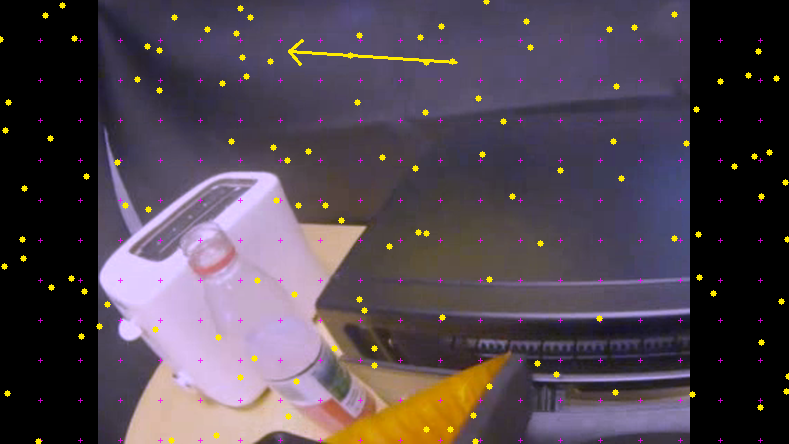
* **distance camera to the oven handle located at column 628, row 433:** 13 centimetres
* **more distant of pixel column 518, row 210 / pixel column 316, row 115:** pixel column 316, row 115
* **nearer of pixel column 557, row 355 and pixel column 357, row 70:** pixel column 557, row 355
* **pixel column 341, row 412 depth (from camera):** 30 centimetres
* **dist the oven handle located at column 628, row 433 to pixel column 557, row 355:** 5 centimetres
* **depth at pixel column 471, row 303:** 18 centimetres
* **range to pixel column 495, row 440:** 11 centimetres
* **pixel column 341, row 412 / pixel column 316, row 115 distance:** 40 centimetres
